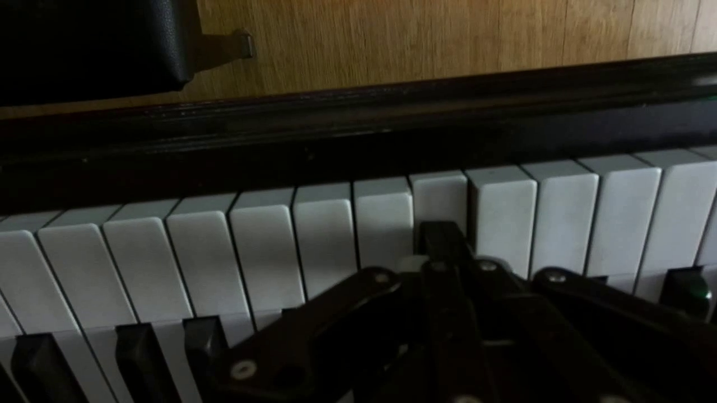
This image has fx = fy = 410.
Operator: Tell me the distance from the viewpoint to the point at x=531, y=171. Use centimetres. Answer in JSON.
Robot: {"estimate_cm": 16.2}
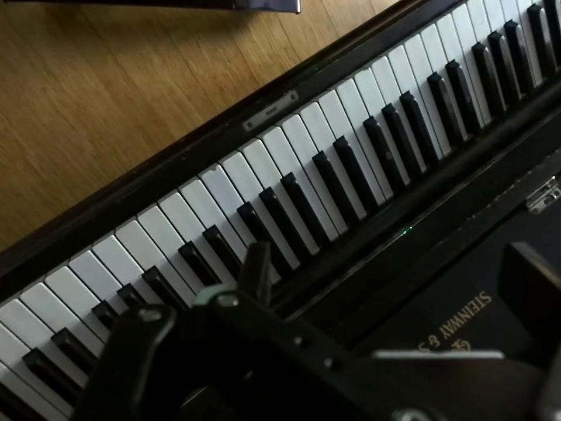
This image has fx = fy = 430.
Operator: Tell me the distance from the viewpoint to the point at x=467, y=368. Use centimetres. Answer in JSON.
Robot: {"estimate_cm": 9.1}
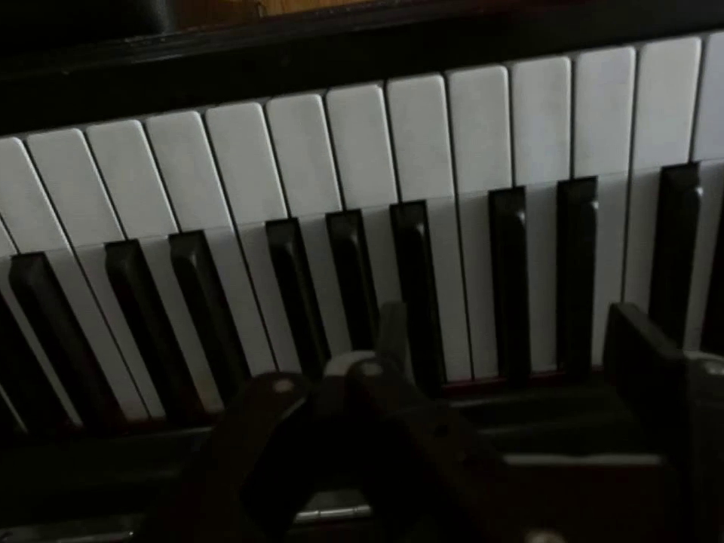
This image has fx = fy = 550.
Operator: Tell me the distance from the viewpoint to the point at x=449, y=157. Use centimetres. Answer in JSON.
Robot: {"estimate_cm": 21.8}
